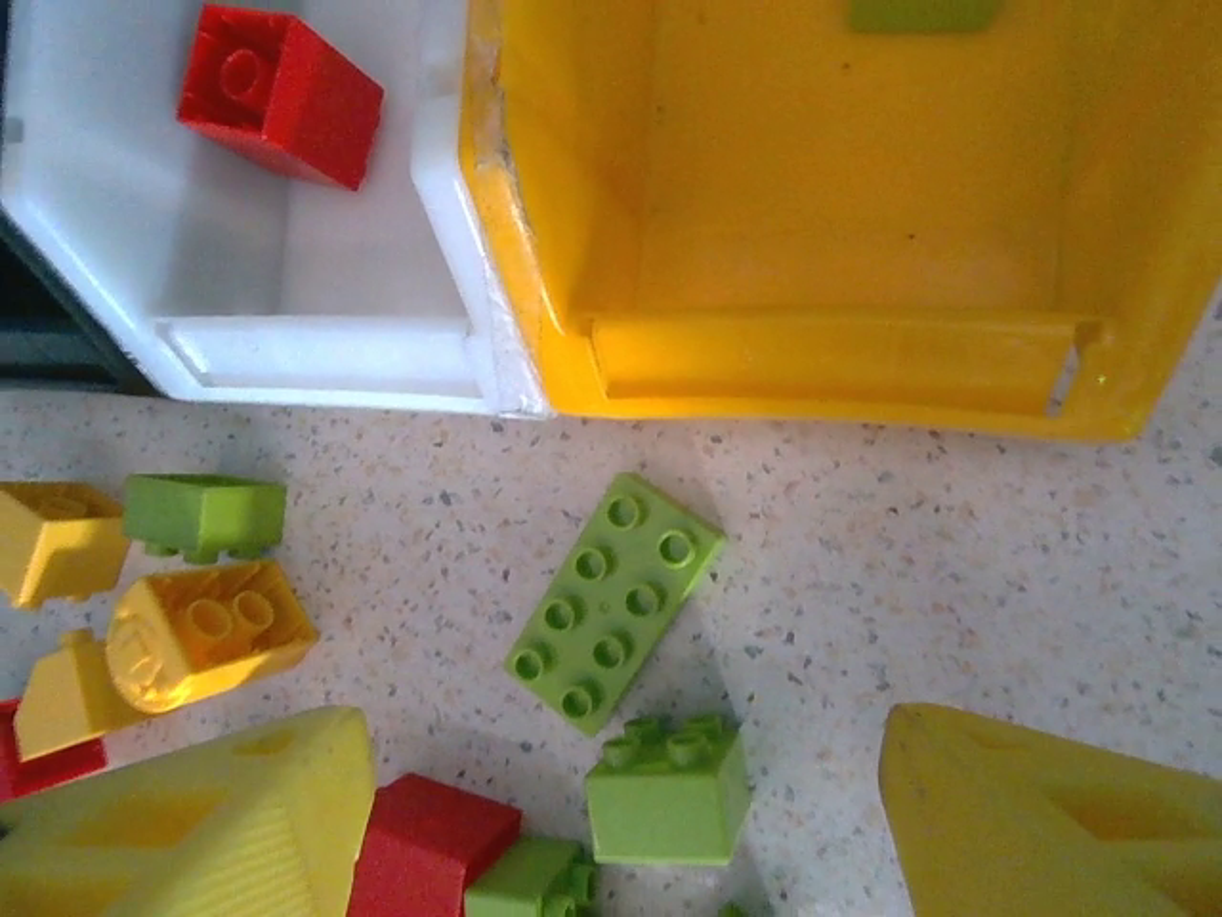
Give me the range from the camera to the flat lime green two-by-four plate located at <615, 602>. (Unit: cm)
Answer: 19.1
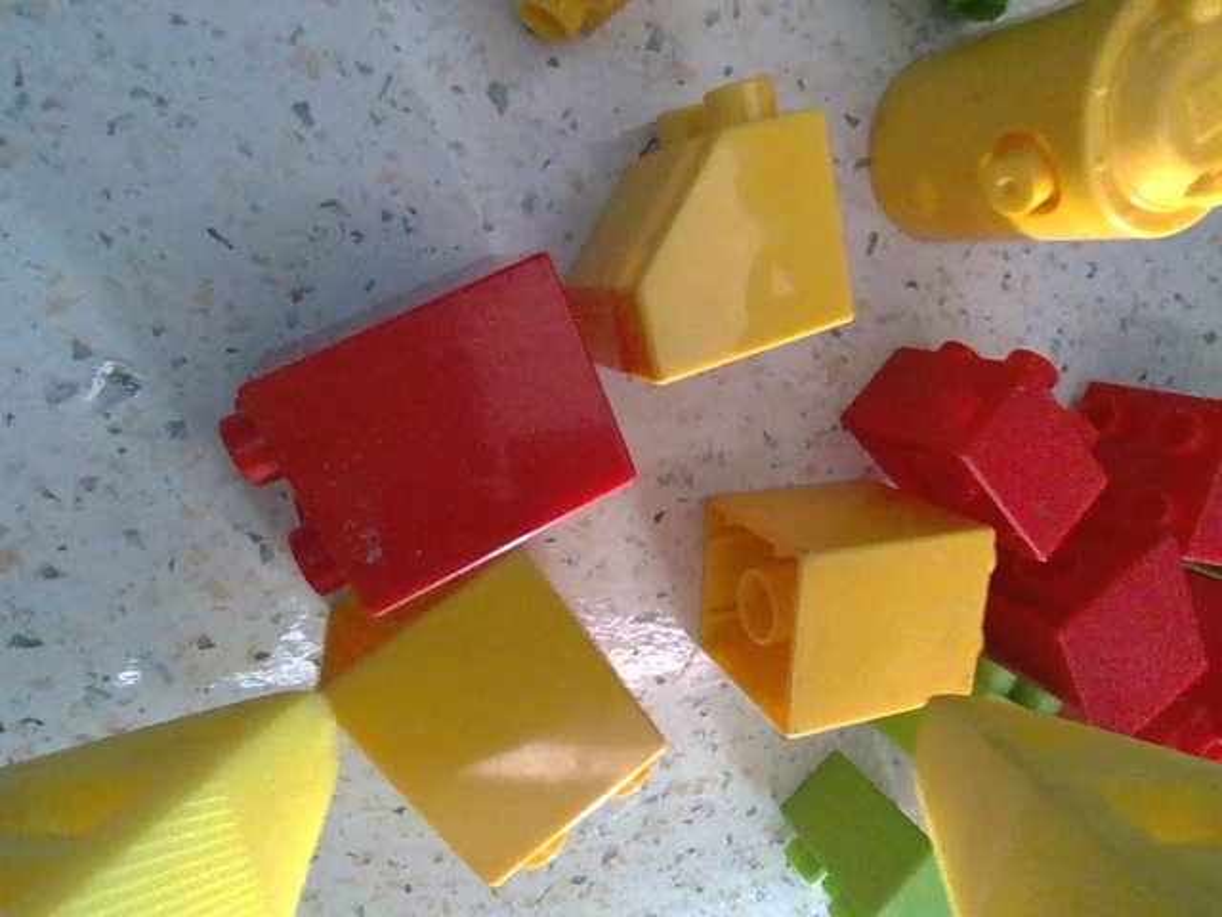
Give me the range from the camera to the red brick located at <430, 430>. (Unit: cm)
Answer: 8.8
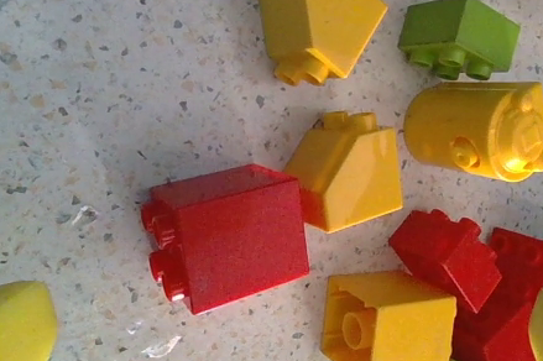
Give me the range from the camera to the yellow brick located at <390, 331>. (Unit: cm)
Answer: 16.8
